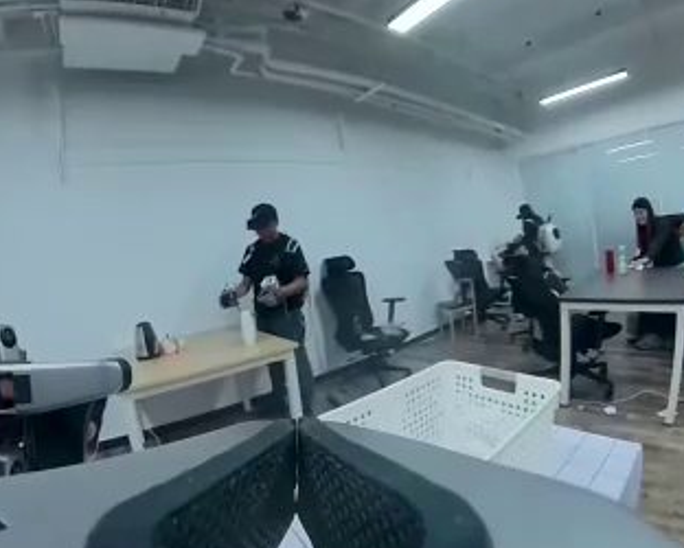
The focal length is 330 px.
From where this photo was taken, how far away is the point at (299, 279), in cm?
About 231.1 centimetres
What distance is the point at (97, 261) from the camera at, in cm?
About 196.9 centimetres
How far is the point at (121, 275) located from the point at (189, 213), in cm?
About 70.2 centimetres
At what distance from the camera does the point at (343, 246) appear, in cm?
About 328.2 centimetres
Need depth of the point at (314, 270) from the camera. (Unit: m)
About 3.088 metres
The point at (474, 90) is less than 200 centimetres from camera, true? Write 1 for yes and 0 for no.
0
